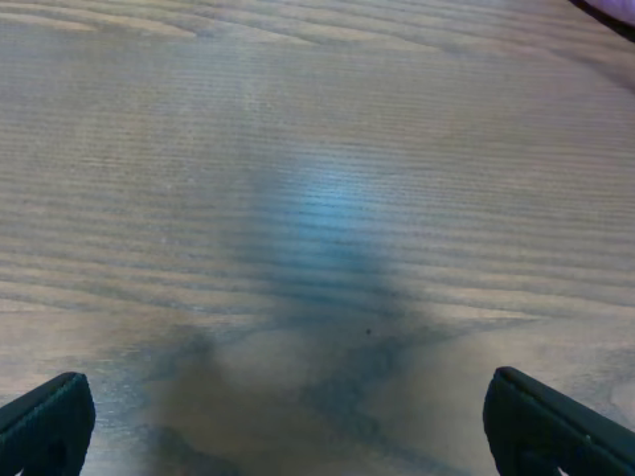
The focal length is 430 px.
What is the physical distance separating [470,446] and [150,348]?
0.437 ft

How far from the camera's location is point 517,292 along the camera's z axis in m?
0.209

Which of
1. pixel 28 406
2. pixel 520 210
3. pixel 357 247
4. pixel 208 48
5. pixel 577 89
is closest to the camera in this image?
pixel 28 406

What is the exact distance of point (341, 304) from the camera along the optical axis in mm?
193

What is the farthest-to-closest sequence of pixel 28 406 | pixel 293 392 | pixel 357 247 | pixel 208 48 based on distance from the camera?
pixel 208 48 > pixel 357 247 > pixel 293 392 > pixel 28 406

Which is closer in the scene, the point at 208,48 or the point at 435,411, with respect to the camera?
the point at 435,411

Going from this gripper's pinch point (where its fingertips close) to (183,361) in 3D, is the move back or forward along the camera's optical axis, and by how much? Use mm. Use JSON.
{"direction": "forward", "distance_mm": 75}

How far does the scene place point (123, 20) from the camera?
25.9 centimetres

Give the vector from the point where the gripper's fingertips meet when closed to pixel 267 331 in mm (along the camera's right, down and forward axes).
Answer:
(-12, 6, 86)

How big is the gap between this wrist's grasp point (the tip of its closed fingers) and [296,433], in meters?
0.081

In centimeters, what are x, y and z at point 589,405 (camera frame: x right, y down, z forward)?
(11.3, 7.0, 18.9)

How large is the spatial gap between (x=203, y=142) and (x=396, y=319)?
0.132 meters

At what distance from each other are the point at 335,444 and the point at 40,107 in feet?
0.730

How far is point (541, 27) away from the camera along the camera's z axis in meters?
0.315

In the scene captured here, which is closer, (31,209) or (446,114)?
(31,209)

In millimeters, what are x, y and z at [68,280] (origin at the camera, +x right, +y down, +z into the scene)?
(-108, 19, 177)

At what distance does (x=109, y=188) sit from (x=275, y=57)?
13.0 centimetres

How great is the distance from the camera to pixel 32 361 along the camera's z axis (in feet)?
0.524

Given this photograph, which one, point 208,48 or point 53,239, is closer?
point 53,239

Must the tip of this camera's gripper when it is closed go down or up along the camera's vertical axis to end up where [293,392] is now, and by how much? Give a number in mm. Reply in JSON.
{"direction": "down", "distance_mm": 28}

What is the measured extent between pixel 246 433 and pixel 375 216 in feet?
0.381

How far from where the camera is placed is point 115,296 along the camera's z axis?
0.582 ft

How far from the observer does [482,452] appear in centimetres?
17.2

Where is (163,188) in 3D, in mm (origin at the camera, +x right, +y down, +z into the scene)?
(-76, -24, 206)

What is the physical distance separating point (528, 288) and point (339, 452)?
0.118 metres

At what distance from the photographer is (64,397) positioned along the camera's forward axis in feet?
0.264

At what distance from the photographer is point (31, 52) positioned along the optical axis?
0.774 ft
